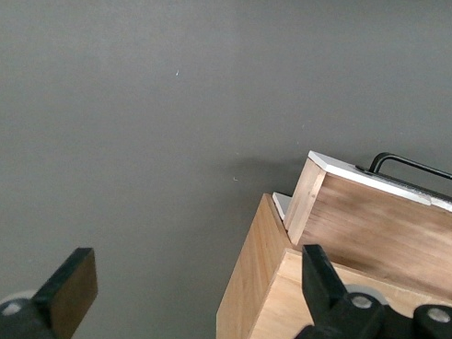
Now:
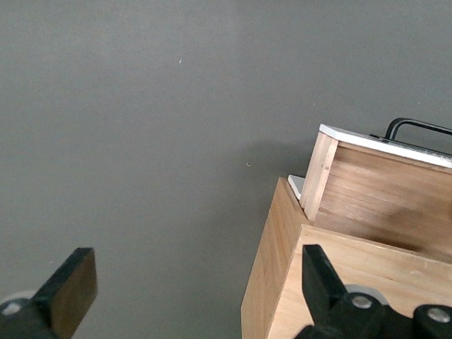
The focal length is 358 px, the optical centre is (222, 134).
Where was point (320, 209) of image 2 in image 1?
[303, 232]
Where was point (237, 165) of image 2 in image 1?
[225, 178]
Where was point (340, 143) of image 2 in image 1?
[327, 173]
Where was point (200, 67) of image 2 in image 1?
[196, 81]
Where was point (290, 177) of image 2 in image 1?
[275, 194]
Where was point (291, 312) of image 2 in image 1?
[267, 329]
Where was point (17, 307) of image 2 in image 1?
on the gripper
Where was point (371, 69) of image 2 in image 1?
[360, 97]
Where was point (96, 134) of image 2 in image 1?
[86, 138]
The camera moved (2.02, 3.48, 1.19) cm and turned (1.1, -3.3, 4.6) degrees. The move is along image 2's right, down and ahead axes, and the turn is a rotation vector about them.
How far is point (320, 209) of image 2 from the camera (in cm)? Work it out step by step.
In image 1: (303, 232)
Lens distortion: small
With the camera's turn undone = (303, 232) rotated by (-1.1, 3.3, -4.6) degrees = (334, 233)
Disparity in y = 233 − 209 = 24 px
Pixels from centre = 233 − 134 = 99 px
Depth = (focal length × move down − pixels from centre × move ahead) / disparity = (358 × 3.48 − 99 × 1.19) / 24 = (1245.84 − 117.81) / 24 = 1128.03 / 24 = 47.0 cm
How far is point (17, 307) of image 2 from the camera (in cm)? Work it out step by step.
In image 1: it moves with the camera, so can't triangulate
Depth ≈ 10.7 cm
